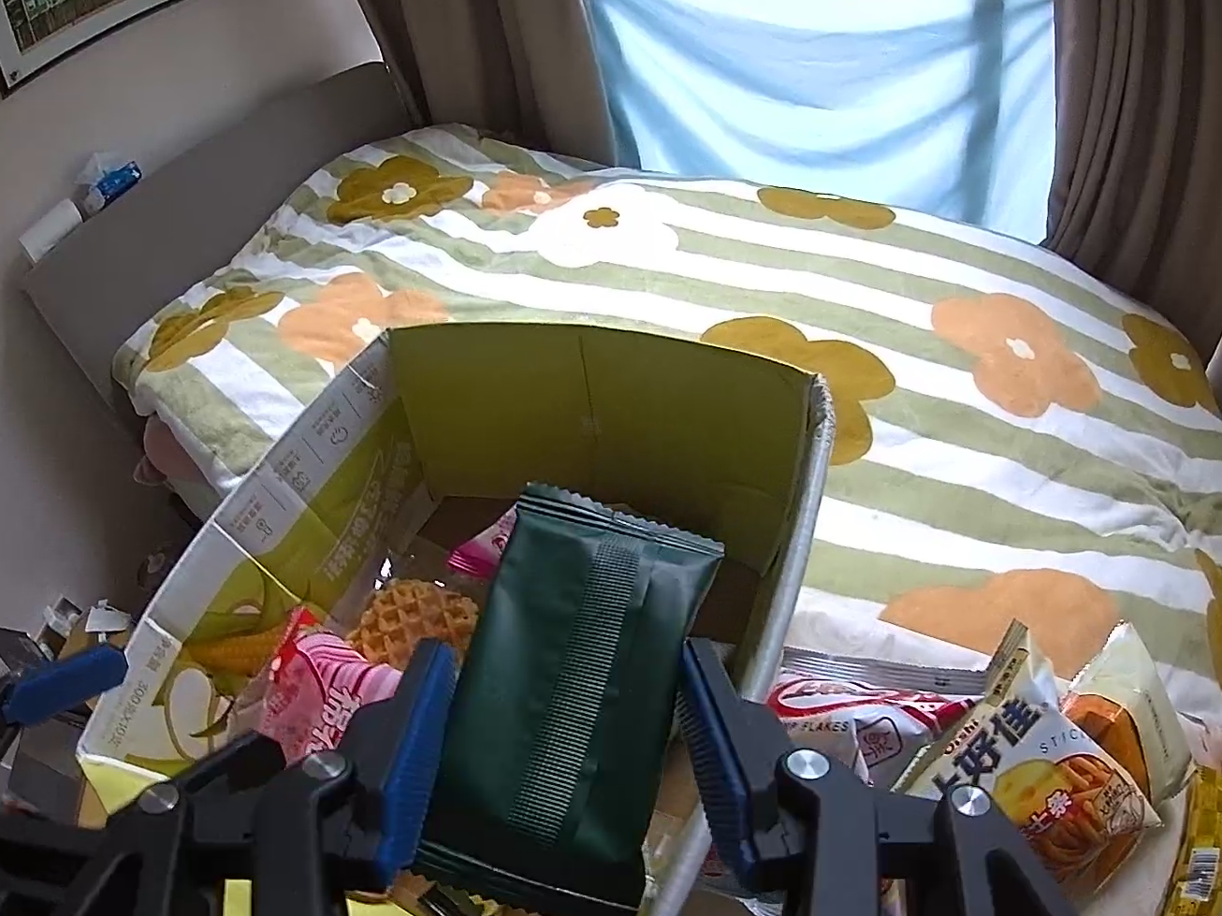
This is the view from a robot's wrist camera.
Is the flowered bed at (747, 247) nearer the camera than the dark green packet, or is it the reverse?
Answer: Pretty sure it's the dark green packet.
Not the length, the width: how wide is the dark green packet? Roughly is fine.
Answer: 4 centimetres or so.
